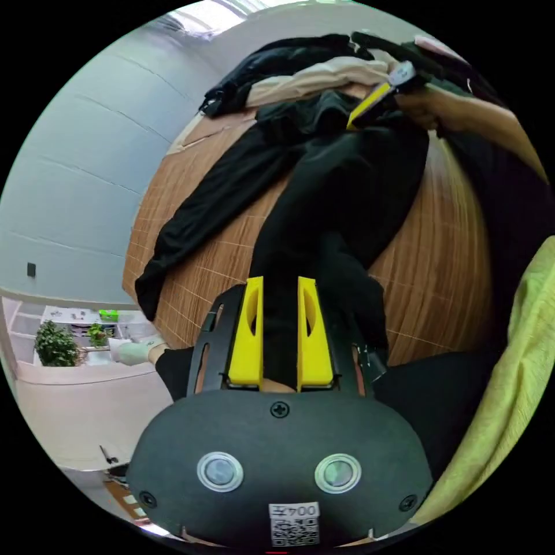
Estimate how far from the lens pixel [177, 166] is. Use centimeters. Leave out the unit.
64.6
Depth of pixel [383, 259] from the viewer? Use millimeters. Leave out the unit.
262
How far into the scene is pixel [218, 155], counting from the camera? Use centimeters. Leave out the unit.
49.6
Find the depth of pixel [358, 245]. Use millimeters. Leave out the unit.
265
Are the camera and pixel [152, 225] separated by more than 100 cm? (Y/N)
N
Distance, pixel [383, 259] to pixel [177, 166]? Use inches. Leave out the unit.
40.3
